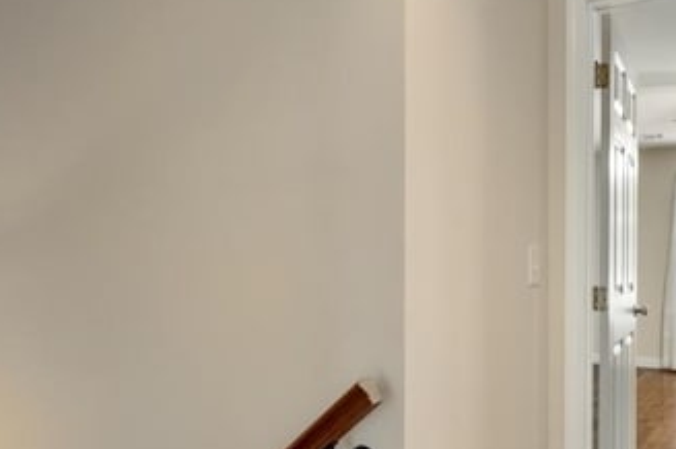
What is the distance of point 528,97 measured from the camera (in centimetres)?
201

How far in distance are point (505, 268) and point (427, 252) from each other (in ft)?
1.60

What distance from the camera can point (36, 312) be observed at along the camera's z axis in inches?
92.8

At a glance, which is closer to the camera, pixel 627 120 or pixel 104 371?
pixel 104 371

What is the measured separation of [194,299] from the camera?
1815mm

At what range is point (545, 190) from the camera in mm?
2097

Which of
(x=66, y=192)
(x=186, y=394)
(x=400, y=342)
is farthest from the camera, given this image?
(x=66, y=192)

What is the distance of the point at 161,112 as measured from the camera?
1953 millimetres

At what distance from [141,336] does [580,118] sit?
5.37 ft

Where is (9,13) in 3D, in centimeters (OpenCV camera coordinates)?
(-117, -76, 255)

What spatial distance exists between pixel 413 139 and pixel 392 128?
5 cm

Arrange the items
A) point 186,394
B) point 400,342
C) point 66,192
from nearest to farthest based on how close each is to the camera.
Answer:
point 400,342
point 186,394
point 66,192

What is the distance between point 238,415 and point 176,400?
26 centimetres

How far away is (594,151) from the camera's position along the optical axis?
6.75 feet

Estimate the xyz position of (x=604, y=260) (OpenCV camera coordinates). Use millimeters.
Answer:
(1013, 135, 2116)

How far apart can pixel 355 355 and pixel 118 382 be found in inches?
36.9

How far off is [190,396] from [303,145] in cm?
80

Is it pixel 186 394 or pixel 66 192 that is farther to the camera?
pixel 66 192

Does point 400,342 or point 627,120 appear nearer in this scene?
point 400,342

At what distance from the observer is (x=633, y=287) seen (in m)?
2.60

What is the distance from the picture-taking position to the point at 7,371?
2.45 metres

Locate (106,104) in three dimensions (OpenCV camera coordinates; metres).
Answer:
(-0.72, -0.38, 2.14)

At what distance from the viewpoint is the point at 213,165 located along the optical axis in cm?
180
